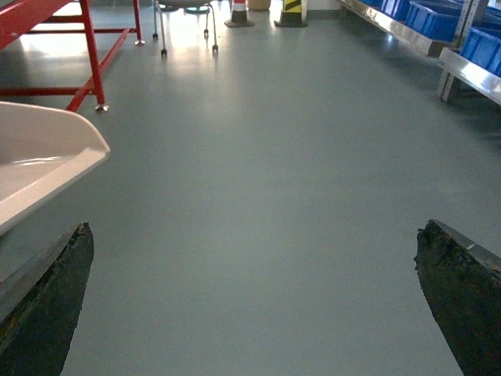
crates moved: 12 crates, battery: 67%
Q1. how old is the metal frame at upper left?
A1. can't tell from the photo

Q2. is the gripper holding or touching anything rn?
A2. No, there's nothing between the fingers.

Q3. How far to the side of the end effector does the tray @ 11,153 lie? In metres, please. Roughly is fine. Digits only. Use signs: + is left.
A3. +0.17

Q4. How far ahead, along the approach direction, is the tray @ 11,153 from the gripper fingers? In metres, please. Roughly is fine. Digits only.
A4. 0.18

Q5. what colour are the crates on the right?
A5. blue

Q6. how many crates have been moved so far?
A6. 12 crates have been moved.

